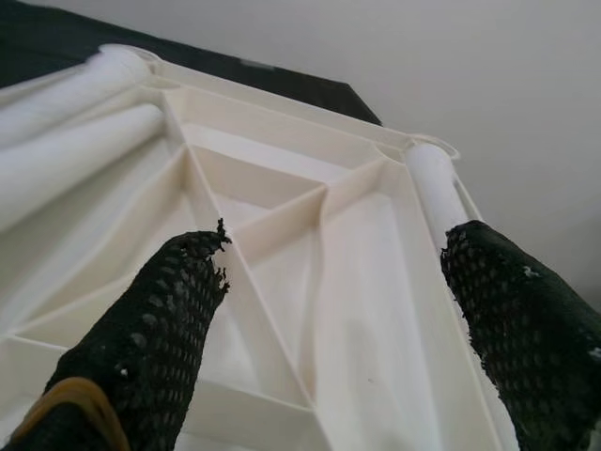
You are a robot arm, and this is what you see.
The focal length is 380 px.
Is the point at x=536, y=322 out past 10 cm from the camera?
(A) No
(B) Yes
A
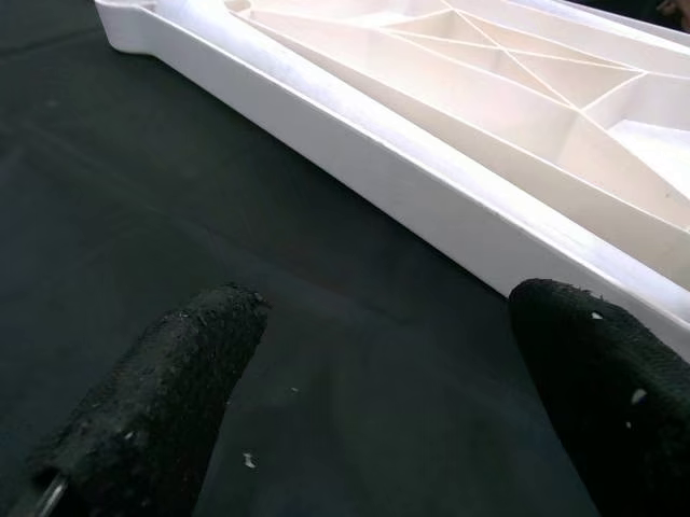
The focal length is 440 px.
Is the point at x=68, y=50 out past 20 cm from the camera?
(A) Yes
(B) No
A
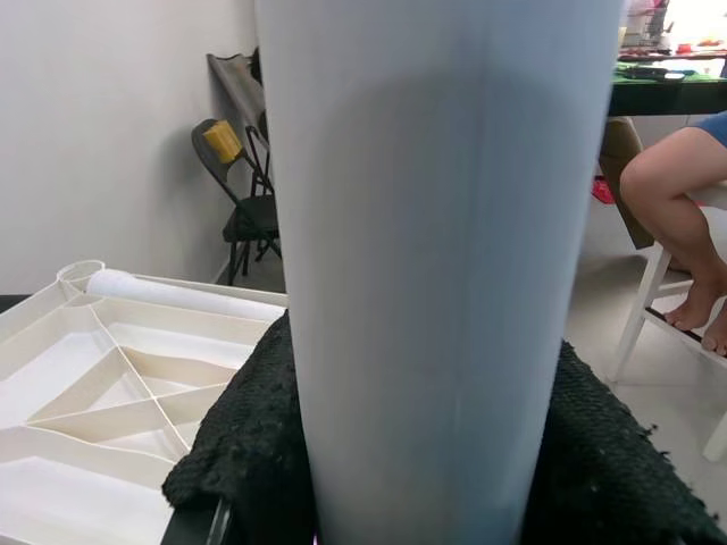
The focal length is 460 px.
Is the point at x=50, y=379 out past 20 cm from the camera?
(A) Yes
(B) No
A
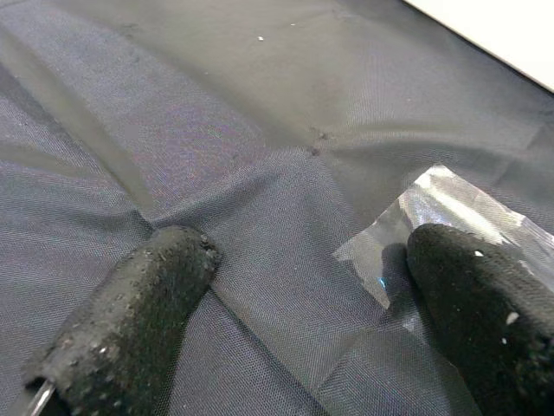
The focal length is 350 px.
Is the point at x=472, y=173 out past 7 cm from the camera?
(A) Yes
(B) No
A
